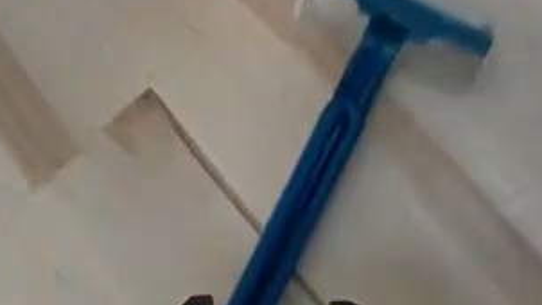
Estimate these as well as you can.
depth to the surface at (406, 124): 139 mm
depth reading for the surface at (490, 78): 138 mm
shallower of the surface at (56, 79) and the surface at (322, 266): the surface at (322, 266)
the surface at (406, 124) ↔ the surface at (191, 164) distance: 53 mm
